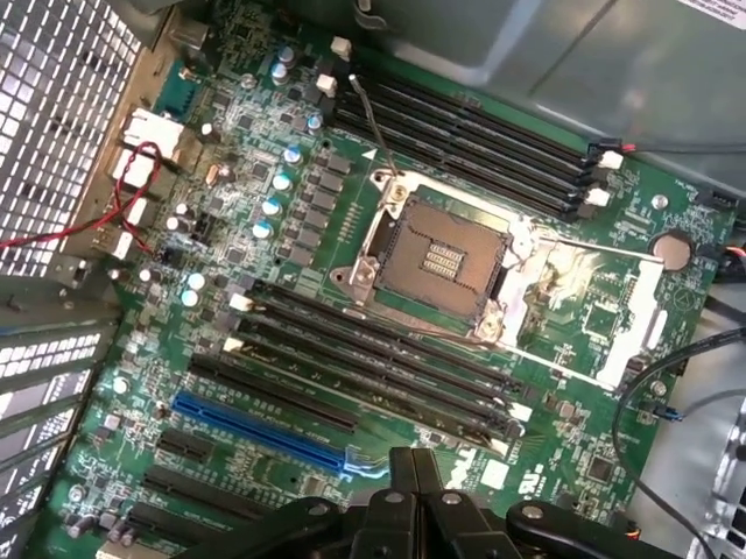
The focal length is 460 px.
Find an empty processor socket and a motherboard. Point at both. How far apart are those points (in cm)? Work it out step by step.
Empty processor socket: pixel (437, 250), depth ≈ 24.1 cm
Motherboard: pixel (280, 209), depth ≈ 23.6 cm
Gap in the image plane ≈ 8.4 cm
Depth gap = 24.1 − 23.6 = 0.5 cm
Total distance = √(gap in the image plane² + depth gap²) = √(8.4² + 0.5²) = 8.4 cm
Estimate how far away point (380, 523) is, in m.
0.091
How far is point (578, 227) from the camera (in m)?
0.245
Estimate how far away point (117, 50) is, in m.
0.186
